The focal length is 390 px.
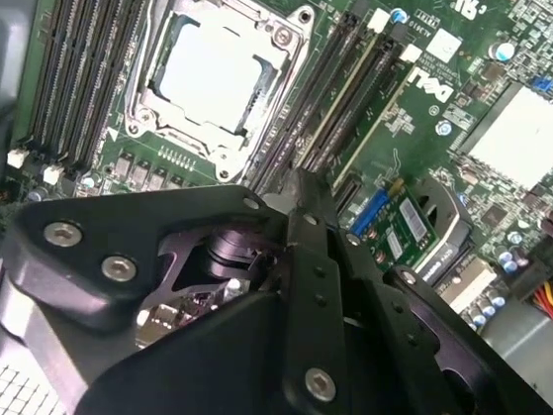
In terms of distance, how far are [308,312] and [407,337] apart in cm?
2.4

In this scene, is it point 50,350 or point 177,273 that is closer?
point 50,350

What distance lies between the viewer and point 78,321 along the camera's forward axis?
0.220 feet

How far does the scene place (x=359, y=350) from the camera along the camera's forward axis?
0.084 metres

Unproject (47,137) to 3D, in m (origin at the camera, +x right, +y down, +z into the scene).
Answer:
(-0.128, -0.039, 0.220)

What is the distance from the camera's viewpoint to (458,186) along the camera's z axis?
22.6 centimetres

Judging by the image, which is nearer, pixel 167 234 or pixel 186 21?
pixel 167 234

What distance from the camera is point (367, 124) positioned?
0.671 feet

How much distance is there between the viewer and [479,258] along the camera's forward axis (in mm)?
248

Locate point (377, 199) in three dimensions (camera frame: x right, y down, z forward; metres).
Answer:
(0.058, -0.005, 0.226)

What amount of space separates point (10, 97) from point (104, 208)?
0.179 m

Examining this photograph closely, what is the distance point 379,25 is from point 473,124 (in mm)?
79

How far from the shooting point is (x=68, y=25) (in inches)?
7.67

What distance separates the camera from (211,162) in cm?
22.6

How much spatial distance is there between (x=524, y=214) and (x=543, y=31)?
10.2 cm

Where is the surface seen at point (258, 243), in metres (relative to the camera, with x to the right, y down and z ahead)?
(-0.005, 0.011, 0.117)

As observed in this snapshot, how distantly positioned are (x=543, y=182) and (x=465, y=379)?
0.574 ft

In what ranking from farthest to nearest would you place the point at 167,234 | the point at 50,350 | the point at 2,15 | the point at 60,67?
the point at 60,67
the point at 2,15
the point at 167,234
the point at 50,350

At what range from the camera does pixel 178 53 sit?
194mm

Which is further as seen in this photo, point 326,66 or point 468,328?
point 326,66

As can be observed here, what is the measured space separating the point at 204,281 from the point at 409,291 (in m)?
0.059

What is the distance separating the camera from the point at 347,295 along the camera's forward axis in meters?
0.107

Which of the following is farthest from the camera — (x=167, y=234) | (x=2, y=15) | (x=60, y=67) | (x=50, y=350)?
(x=60, y=67)
